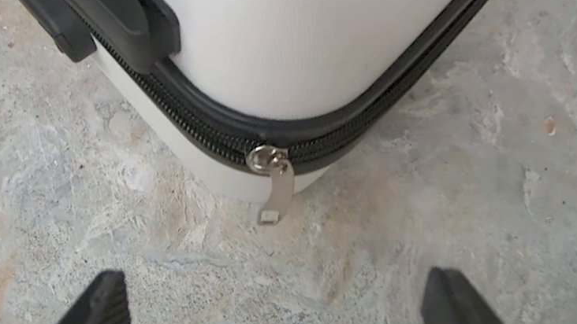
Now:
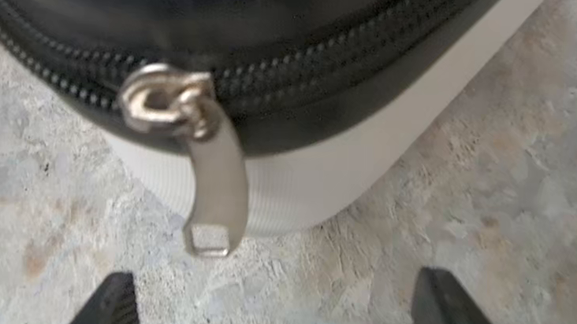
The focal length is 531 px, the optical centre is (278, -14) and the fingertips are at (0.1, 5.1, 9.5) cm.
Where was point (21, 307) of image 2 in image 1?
out of view
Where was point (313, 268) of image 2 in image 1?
[165, 219]
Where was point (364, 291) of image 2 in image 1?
[200, 233]
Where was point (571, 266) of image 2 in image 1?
[335, 209]
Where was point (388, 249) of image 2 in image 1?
[219, 204]
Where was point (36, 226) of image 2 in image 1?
out of view
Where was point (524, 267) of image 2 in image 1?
[307, 211]
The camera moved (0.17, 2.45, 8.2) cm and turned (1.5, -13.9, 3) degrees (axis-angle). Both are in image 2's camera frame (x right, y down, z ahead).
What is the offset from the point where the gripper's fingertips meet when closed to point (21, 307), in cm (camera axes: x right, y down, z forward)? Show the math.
In image 1: out of view, so can't triangulate
Estimated depth ≈ 19.5 cm
Right of the camera ≈ -9.4 cm
Down from the camera ≈ 11.0 cm
From the fingertips = (right, down, depth) - fingertips = (-9.4, 11.0, 19.5) - (0.1, 5.1, 9.5) = (-9.5, 5.9, 10.0) cm
Would closing now pinch that exact spot? no
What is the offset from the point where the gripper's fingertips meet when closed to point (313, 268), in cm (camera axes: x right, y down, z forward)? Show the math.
In image 1: (165, 219)
Lens distortion: small, but non-square pixels can throw off triangulation
Estimated depth ≈ 19.2 cm
Right of the camera ≈ 1.3 cm
Down from the camera ≈ 9.5 cm
From the fingertips = (right, down, depth) - fingertips = (1.3, 9.5, 19.2) - (0.1, 5.1, 9.5) = (1.2, 4.4, 9.7) cm
Would closing now pinch that exact spot? no
